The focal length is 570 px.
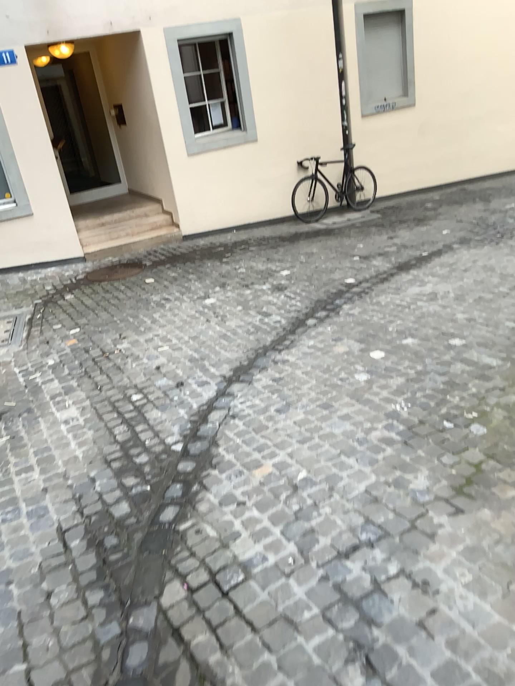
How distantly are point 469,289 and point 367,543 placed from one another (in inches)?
116

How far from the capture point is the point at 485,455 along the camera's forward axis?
2.46m

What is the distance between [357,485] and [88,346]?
2.87 m

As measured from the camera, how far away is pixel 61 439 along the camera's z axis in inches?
129

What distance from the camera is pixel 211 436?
3076mm

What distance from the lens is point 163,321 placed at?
4.75 meters

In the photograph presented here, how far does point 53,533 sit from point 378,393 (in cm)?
188

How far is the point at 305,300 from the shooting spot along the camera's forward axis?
479cm

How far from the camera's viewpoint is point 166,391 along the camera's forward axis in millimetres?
3725

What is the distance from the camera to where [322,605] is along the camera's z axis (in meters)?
1.82

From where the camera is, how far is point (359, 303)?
4566mm

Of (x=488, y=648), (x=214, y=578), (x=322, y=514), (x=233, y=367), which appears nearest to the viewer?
(x=488, y=648)

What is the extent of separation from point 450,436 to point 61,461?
201 cm

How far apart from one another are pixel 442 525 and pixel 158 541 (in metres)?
1.12

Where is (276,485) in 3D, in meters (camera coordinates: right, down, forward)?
(0.09, 0.67, 2.56)

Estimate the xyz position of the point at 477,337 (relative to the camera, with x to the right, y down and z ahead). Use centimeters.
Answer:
(144, 1, 371)

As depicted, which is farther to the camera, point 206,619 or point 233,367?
point 233,367

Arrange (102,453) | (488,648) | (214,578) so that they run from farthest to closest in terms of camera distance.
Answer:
(102,453) > (214,578) > (488,648)

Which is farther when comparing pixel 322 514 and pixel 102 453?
pixel 102 453

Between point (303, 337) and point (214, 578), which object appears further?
point (303, 337)

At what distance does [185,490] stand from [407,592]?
1134 mm

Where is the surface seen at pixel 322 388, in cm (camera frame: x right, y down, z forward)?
(40, 33, 350)

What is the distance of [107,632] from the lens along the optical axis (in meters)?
1.96
